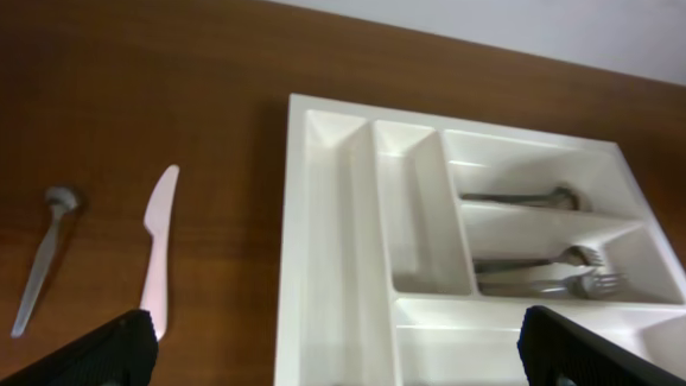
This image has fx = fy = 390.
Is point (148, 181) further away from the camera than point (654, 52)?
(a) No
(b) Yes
a

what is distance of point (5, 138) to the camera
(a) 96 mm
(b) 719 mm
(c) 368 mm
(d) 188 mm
c

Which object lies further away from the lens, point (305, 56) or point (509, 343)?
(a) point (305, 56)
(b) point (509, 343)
a

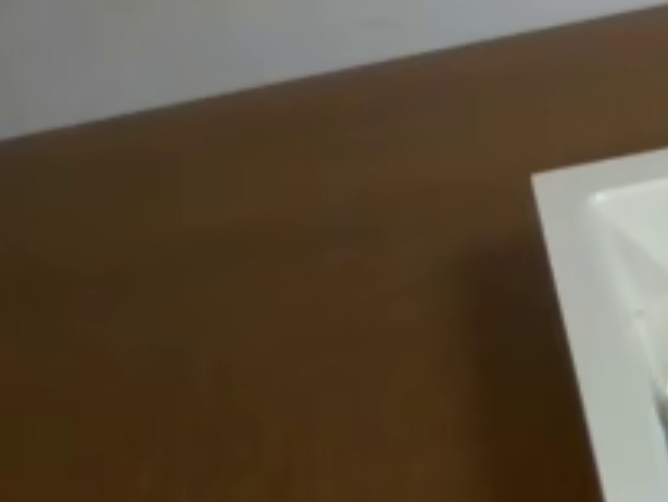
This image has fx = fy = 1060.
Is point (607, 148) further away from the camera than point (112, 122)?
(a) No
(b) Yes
a

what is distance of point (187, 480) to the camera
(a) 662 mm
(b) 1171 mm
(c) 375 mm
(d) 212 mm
c

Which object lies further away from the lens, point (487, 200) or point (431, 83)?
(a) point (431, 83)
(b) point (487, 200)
a

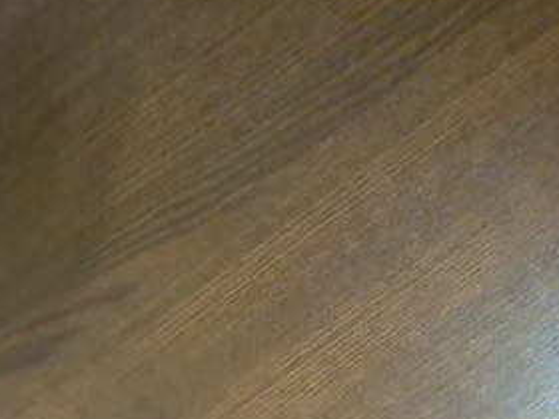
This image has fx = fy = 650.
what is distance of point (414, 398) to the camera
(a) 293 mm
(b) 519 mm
a

